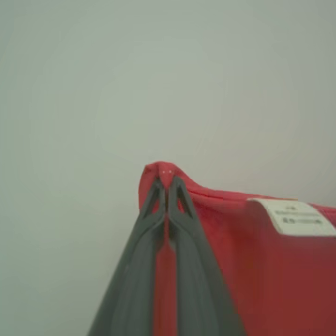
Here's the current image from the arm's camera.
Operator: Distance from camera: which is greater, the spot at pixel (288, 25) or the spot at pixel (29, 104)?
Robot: The spot at pixel (288, 25).
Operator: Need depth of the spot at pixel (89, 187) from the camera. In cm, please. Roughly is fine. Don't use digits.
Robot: Twenty-eight centimetres.
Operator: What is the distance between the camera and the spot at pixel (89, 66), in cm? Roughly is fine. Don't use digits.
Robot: Twenty-seven centimetres.
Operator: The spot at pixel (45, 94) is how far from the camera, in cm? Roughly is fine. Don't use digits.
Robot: Twenty-five centimetres.
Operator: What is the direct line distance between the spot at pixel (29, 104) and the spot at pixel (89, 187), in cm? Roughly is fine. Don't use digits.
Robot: Eleven centimetres.
